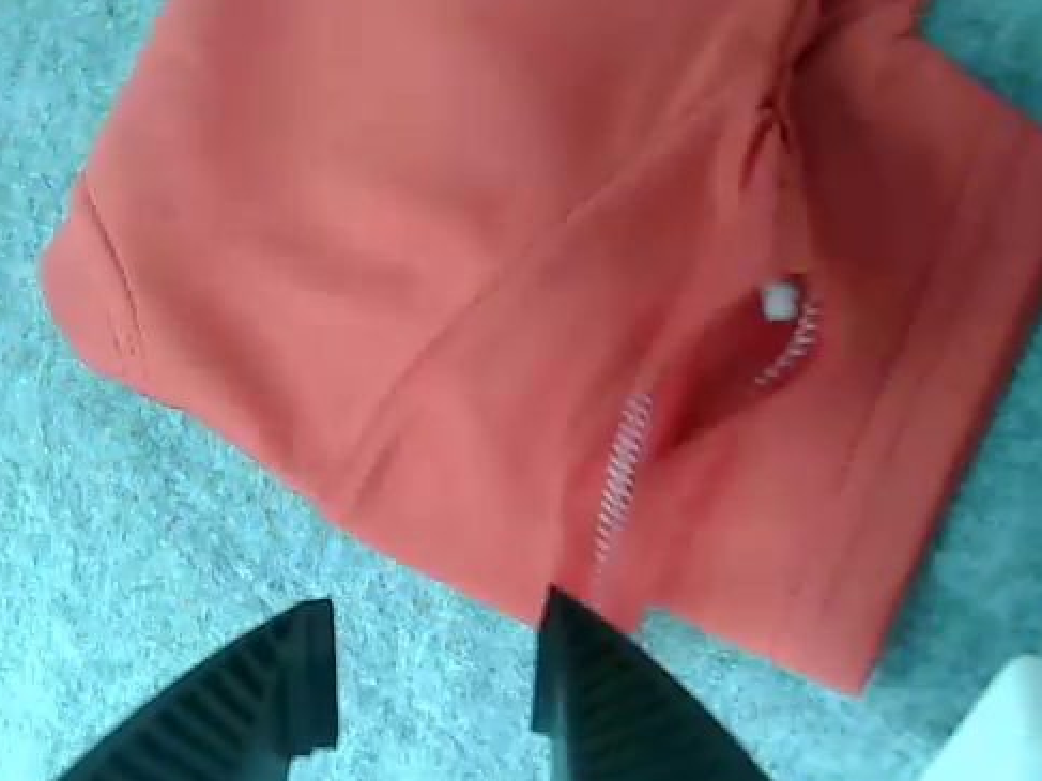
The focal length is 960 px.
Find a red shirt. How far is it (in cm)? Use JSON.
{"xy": [525, 230], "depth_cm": 20.1}
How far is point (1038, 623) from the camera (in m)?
0.176
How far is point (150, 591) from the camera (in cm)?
29.7
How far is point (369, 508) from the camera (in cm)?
22.3
